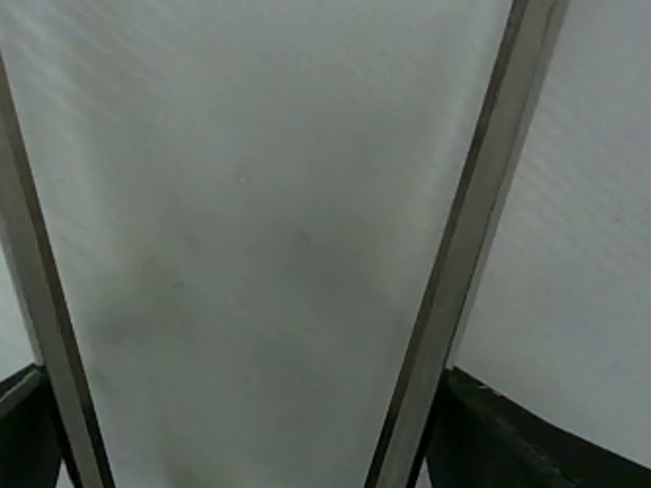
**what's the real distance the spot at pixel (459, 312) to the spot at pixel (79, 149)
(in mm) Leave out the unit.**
81

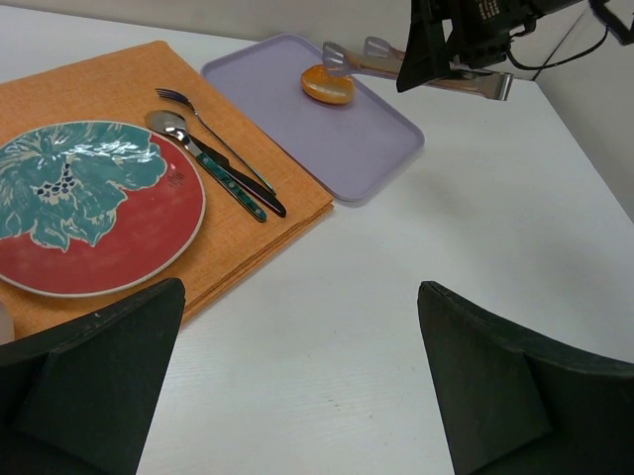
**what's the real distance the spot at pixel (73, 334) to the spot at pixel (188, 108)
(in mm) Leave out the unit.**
470

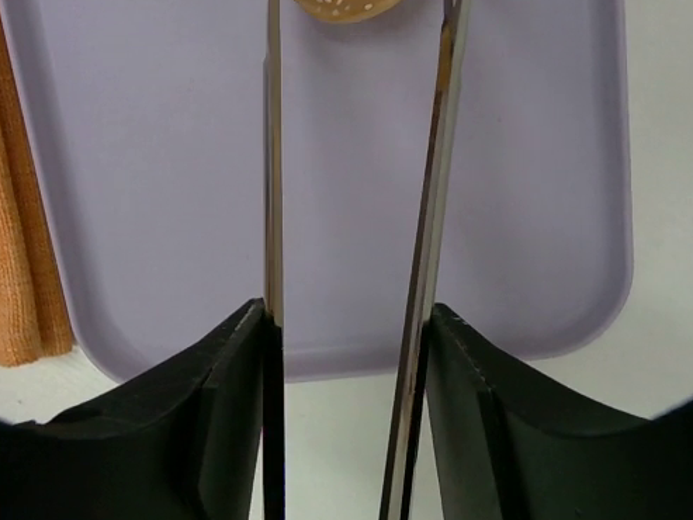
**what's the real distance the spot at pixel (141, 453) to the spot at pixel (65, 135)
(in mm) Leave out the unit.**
189

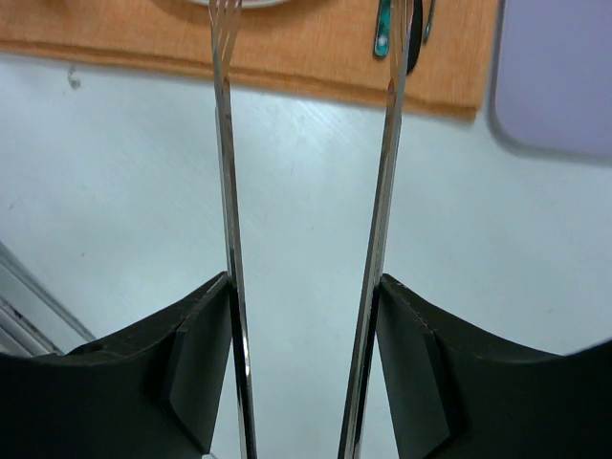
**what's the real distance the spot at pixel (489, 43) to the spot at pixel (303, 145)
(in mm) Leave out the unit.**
166

